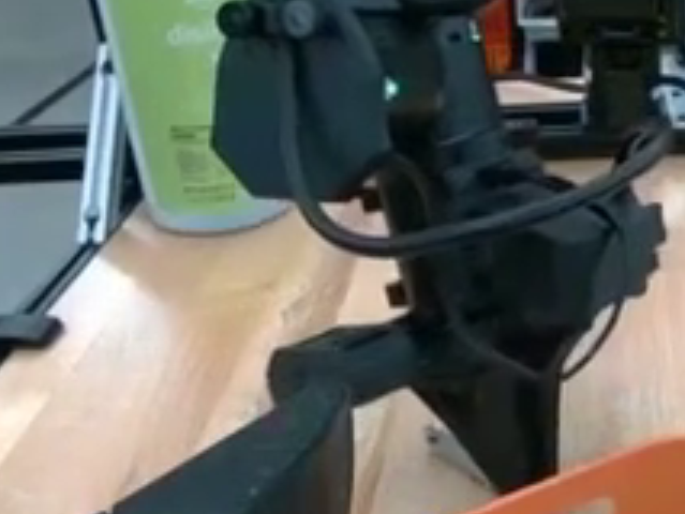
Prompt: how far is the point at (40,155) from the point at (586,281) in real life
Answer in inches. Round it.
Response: about 22 inches

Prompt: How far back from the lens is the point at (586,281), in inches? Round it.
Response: about 15 inches

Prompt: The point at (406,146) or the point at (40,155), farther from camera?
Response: the point at (40,155)

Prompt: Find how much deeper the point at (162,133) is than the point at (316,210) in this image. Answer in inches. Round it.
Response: about 13 inches

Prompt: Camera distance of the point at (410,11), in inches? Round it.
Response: about 14 inches

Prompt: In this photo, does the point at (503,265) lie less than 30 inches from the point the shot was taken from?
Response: yes

